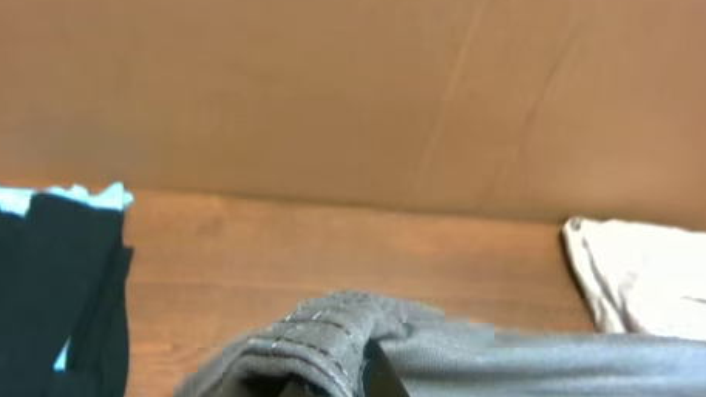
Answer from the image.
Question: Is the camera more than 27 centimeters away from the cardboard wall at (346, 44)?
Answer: yes

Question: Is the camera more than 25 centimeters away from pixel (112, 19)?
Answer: yes

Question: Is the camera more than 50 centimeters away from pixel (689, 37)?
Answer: yes

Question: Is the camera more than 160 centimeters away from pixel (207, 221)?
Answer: no

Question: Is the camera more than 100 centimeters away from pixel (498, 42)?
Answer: no

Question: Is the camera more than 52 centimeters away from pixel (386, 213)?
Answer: yes

